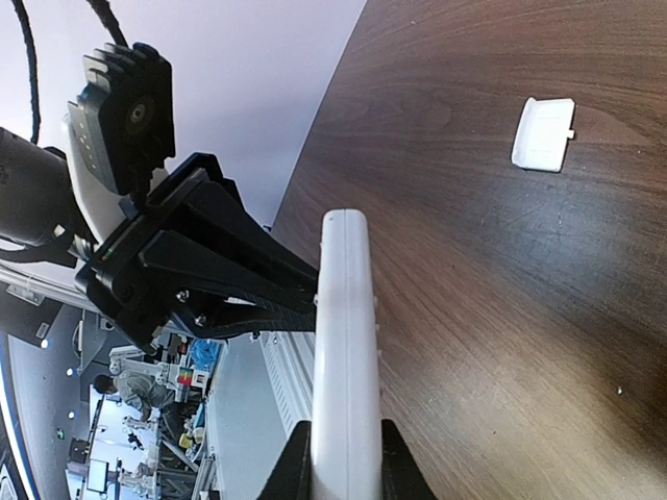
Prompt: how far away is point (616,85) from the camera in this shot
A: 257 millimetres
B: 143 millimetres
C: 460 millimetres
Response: B

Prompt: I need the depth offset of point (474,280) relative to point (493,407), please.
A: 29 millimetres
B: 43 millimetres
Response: B

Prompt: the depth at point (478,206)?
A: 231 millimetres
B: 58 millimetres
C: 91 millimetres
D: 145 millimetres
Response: A

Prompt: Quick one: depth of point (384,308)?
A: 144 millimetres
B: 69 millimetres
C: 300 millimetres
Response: C

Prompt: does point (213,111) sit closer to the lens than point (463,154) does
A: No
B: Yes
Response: A

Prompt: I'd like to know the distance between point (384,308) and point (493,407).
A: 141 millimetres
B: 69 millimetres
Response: A

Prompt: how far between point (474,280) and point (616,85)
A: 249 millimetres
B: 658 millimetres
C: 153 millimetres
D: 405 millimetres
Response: C

